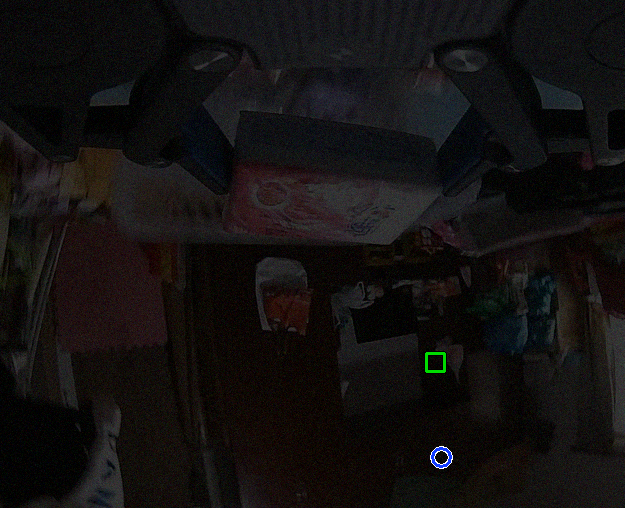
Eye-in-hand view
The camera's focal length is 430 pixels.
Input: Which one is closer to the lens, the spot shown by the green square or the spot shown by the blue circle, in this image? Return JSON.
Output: {"value": "spot shown by the blue circle"}
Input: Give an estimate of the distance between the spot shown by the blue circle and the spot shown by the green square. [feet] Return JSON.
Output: {"value_ft": 2.6}
